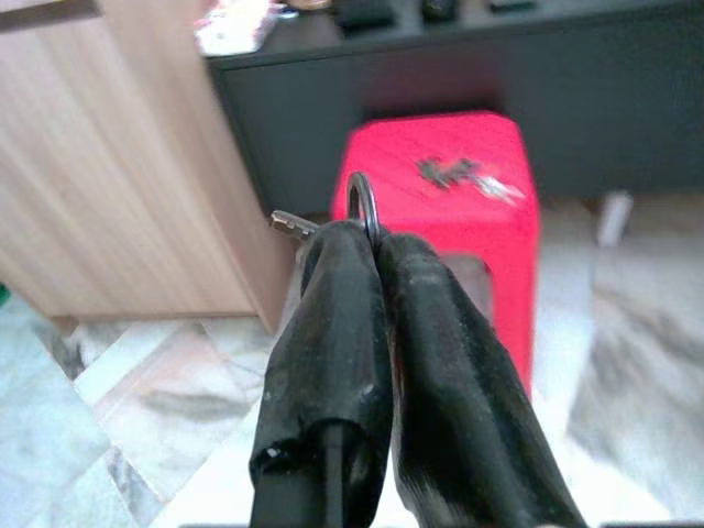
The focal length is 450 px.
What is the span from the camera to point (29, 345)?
1.14 meters

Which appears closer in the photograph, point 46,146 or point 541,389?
point 46,146

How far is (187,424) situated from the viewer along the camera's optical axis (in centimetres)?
91.2

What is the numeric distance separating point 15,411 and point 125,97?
2.720 feet

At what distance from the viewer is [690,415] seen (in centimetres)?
76.4

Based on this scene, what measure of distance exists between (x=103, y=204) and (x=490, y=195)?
647 mm

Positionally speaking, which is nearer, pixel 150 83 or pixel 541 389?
pixel 150 83

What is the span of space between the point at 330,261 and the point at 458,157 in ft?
1.98

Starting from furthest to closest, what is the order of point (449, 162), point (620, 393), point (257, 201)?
point (257, 201), point (620, 393), point (449, 162)

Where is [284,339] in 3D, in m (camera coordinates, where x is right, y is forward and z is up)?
(-0.010, 0.065, -0.012)

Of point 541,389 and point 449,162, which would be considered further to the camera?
point 541,389

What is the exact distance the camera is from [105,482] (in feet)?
2.81

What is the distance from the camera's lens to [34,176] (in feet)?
2.45

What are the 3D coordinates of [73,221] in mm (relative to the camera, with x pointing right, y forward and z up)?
(-513, 820, 64)

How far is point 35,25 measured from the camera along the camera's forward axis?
0.56 metres

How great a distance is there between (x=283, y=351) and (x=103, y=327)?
1259 mm

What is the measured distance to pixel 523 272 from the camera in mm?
595

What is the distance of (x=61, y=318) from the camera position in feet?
3.63

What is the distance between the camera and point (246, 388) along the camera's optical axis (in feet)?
3.10

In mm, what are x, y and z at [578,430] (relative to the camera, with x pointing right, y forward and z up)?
(404, 776, -309)

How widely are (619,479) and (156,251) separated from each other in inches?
35.67

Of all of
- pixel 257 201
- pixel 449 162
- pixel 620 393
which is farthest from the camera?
pixel 257 201

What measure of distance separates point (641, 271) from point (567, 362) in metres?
0.31
